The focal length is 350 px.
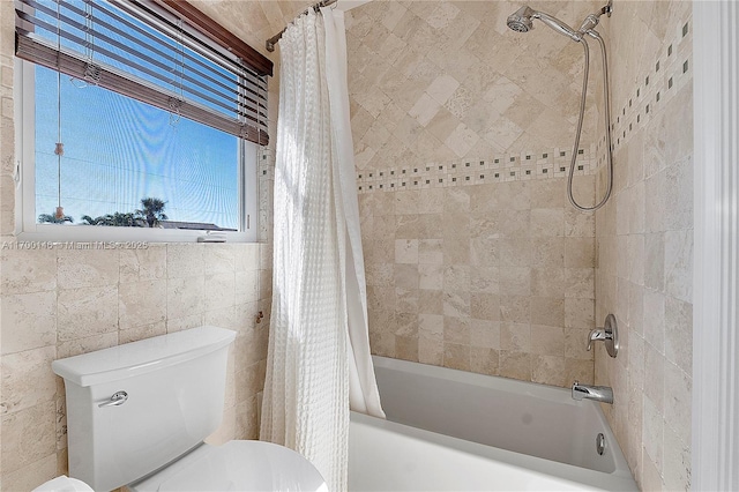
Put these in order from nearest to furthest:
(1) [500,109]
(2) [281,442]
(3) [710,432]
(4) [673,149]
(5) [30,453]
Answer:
(3) [710,432], (4) [673,149], (5) [30,453], (2) [281,442], (1) [500,109]

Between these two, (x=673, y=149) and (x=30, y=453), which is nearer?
(x=673, y=149)

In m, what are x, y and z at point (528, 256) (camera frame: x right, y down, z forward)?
(0.79, 0.05, 1.74)

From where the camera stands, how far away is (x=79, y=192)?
112cm

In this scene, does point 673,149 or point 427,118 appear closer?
point 673,149

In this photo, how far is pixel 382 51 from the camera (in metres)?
2.07

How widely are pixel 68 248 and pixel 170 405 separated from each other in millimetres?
563

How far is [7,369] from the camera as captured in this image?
90 cm

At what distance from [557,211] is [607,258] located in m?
0.37

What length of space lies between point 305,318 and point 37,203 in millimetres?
908

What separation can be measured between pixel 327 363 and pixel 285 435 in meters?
0.35

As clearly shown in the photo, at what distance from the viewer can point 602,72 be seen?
5.03 ft

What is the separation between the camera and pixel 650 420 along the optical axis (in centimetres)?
87

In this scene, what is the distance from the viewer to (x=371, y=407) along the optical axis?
1.50 metres

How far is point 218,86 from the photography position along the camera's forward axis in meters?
1.59

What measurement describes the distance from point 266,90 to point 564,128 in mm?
1496

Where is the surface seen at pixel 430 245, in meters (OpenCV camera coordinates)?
(0.34, 0.00, 1.97)

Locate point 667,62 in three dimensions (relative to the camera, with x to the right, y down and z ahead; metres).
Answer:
(0.67, -0.41, 0.78)

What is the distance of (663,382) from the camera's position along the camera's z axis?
787 mm

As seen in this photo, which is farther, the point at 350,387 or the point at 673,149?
the point at 350,387

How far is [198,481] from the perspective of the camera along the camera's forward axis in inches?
39.8

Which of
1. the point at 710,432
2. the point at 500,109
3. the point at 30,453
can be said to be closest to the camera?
the point at 710,432

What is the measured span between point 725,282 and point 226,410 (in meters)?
1.69
